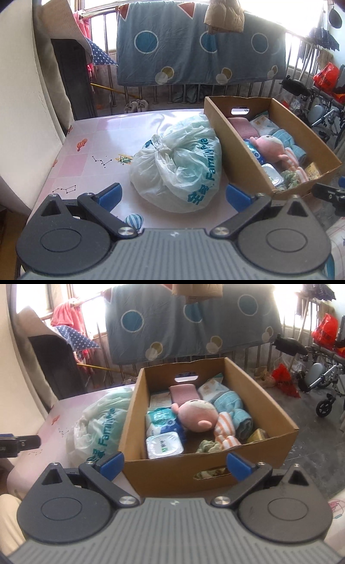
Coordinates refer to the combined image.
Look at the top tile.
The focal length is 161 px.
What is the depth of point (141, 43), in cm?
122.1
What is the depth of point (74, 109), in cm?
70.9
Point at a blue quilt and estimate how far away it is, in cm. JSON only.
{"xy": [200, 45], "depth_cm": 125.4}
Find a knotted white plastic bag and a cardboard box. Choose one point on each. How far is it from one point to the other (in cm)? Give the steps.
Knotted white plastic bag: pixel (179, 166), depth ~ 33.5 cm
Cardboard box: pixel (241, 155), depth ~ 30.3 cm
Gap across the image ~ 12.7 cm
Depth gap = 33.5 - 30.3 = 3.2 cm
Distance = sqrt(gap across the image**2 + depth gap**2) = sqrt(12.7**2 + 3.2**2) = 13.1 cm
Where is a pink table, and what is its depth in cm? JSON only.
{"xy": [86, 151], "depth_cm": 49.3}
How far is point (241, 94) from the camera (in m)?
1.648
